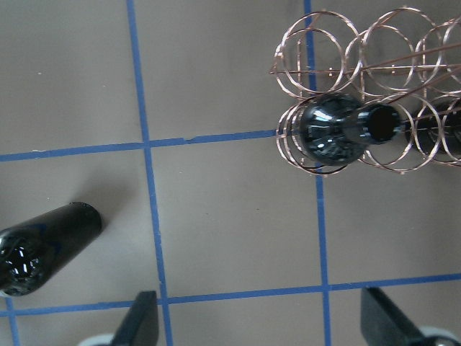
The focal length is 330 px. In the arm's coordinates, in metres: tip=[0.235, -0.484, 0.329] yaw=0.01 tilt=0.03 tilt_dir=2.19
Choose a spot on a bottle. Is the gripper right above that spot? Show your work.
Bottle: at (37, 246)
Spot straight below the gripper: (245, 197)
Error right in the image ~ -0.215 m
Error up in the image ~ -0.027 m
Image right, in the arm's axes = (cos(yaw), sin(yaw)) = (cos(0.01), sin(0.01)) = (1.000, 0.010)
Image up, in the arm's axes = (-sin(yaw), cos(yaw)) = (-0.010, 1.000)
Move = error right * image right + error up * image up = -0.215 * (1.000, 0.010) + (-0.027) * (-0.010, 1.000) = (-0.215, -0.029) m
Target = tip + move = (0.235, -0.484) + (-0.215, -0.029) = (0.020, -0.513) m
Distance to move = sqrt((-0.215)**2 + (-0.029)**2) = 0.217 m
Lined up (within 0.02 m)? 0.217 >= 0.02, so no
